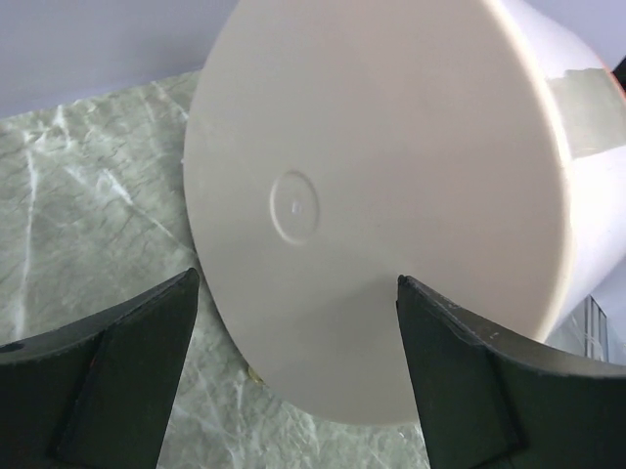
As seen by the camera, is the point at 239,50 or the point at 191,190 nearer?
the point at 239,50

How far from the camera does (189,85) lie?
362 millimetres

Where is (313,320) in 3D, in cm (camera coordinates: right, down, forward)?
(0.1, 4.5, 20.5)

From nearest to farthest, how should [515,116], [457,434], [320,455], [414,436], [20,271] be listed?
[457,434] → [515,116] → [20,271] → [320,455] → [414,436]

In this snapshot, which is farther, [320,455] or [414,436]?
[414,436]

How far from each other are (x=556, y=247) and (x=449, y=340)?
0.05 metres

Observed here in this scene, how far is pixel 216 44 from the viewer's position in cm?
21.2

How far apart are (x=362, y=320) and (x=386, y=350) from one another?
17mm

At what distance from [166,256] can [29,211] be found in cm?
8.9

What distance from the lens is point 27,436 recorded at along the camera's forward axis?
64 millimetres

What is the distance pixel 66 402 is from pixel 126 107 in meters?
0.30

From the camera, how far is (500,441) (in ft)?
0.23

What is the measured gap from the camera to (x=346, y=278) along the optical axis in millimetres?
182

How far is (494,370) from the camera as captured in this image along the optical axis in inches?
2.78

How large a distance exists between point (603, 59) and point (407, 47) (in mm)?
700

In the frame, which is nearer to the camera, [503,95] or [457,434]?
[457,434]

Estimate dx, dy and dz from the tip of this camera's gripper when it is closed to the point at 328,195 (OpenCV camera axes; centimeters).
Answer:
(1.4, -3.7, 2.9)

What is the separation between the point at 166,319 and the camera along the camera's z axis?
0.385ft

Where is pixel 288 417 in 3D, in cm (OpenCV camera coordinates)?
(-1.8, 13.9, 29.2)

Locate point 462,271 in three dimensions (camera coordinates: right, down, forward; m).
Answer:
(0.055, 0.013, 0.140)

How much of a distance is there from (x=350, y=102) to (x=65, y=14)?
0.20 meters

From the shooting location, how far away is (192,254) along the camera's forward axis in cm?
29.6

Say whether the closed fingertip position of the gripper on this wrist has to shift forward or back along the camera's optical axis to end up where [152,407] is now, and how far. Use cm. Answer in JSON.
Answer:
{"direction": "back", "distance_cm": 4.1}

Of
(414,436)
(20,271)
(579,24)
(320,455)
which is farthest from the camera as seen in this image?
(579,24)

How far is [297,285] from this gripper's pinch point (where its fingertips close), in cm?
6.0

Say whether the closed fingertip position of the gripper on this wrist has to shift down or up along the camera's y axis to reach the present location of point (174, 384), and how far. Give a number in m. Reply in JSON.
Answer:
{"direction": "down", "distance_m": 0.031}

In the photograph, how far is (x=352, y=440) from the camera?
1.047 feet
